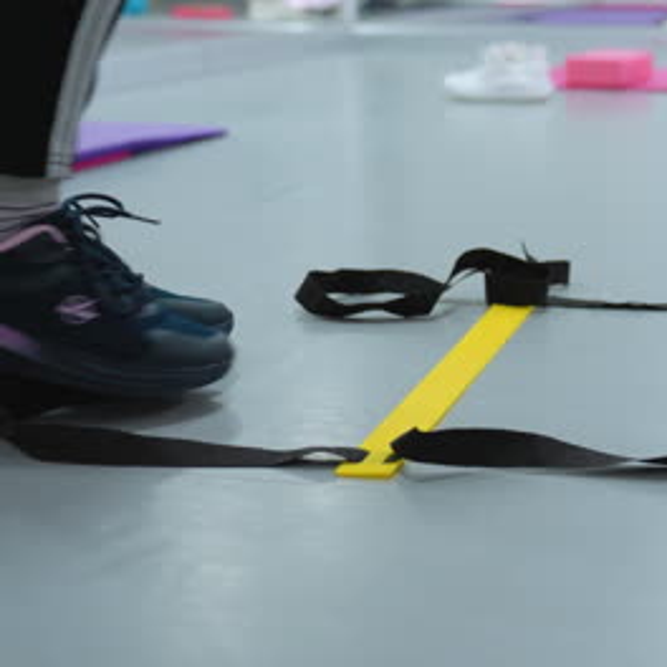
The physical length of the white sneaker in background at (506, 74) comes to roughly 0.26 m.
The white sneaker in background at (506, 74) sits 4.96 m from the camera.
